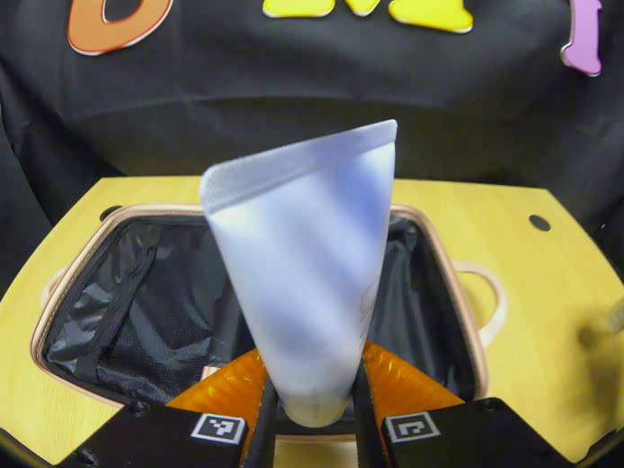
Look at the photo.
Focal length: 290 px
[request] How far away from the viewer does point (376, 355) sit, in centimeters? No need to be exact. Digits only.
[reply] 12
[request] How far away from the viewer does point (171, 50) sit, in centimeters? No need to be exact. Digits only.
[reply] 34
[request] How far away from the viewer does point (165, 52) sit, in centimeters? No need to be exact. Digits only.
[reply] 34
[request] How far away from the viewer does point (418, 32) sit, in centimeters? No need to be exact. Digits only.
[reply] 31
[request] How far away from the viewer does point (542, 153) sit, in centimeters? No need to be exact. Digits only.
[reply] 45
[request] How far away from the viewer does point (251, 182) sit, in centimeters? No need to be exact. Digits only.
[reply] 5
